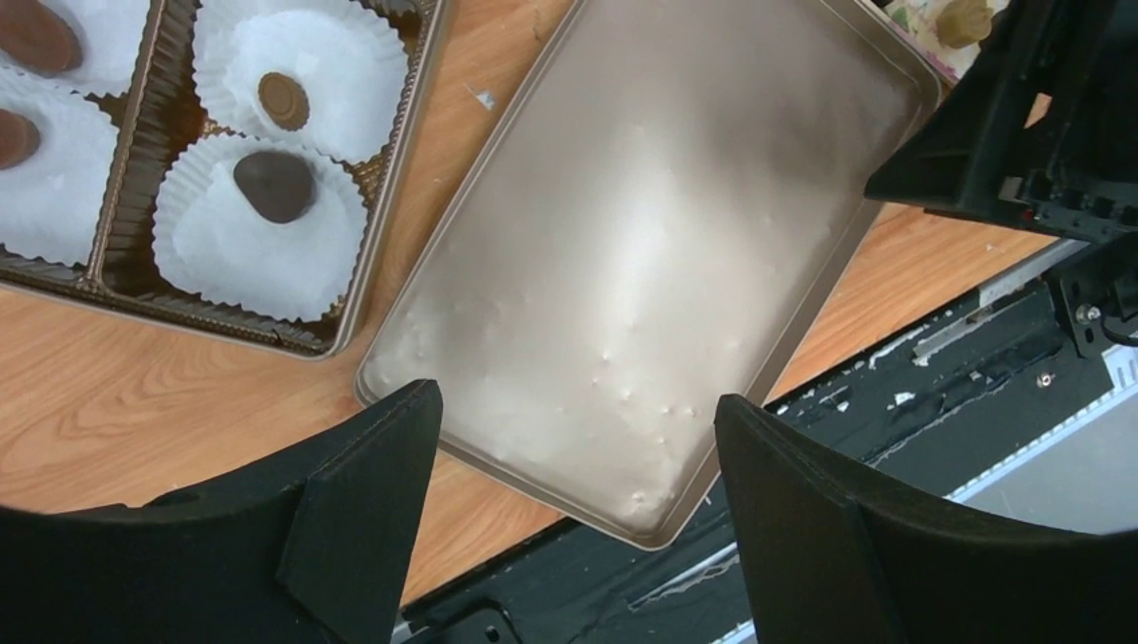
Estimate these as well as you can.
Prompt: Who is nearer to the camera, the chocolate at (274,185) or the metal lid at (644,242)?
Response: The chocolate

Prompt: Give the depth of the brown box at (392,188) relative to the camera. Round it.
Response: 24 cm

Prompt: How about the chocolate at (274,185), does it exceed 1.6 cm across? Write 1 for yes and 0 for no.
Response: 1

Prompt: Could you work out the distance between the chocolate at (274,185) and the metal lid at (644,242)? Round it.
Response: 19 cm

